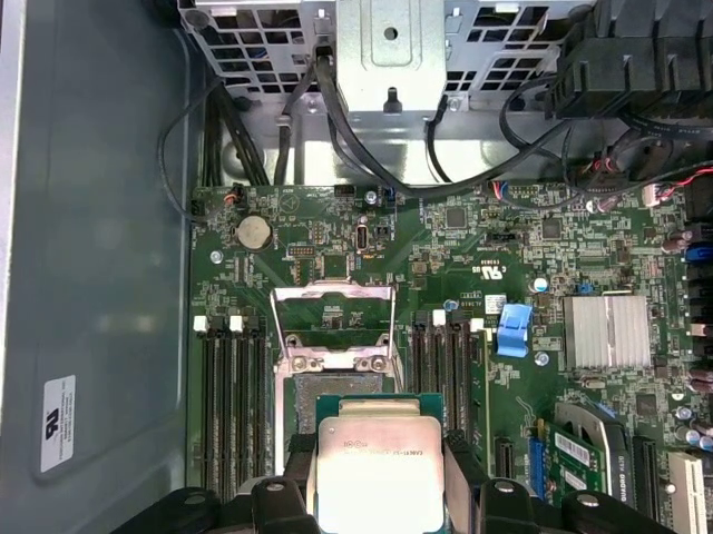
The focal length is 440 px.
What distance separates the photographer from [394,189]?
247 mm

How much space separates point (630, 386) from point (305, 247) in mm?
210

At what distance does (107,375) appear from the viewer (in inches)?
7.25

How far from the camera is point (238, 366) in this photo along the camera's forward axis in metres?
0.260

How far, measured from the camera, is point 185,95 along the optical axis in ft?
0.881

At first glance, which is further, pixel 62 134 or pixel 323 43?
pixel 323 43

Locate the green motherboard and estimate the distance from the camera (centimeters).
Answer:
[468, 223], 27.0 centimeters

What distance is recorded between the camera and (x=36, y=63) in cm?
13.4

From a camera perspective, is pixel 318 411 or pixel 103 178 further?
pixel 103 178

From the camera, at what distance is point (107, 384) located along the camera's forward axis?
184 millimetres

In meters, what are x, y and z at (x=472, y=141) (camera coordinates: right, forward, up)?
(0.078, 0.288, 0.085)

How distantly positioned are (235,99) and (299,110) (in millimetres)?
42

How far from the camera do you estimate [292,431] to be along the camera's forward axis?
0.848ft

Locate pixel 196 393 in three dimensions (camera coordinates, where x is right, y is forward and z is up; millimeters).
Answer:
(-93, 260, -72)

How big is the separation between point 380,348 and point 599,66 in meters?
0.179

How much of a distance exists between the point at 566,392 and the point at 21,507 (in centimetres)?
26.0

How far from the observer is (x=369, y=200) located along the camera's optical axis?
270 mm

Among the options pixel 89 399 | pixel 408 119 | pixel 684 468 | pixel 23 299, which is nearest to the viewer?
pixel 23 299

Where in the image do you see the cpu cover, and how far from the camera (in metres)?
[333, 289], 0.241 metres
